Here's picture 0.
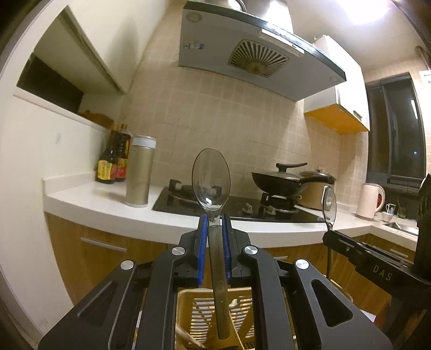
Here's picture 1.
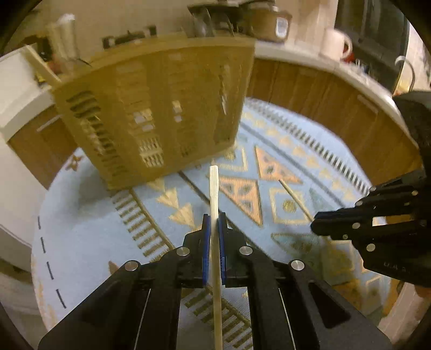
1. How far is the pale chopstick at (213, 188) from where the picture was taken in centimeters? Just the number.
15.4
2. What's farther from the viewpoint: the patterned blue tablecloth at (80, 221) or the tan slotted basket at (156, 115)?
patterned blue tablecloth
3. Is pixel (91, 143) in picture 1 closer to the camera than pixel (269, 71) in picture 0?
yes
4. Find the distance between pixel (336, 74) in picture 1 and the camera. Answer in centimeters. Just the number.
59.1
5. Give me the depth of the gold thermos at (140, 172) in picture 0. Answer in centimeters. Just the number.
43.1
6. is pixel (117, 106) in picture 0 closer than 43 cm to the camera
no
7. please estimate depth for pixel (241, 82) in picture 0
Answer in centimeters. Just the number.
96.9
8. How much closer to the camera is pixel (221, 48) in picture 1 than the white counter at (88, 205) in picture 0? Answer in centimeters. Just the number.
23.8
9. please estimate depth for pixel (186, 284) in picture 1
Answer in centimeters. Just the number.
6.5
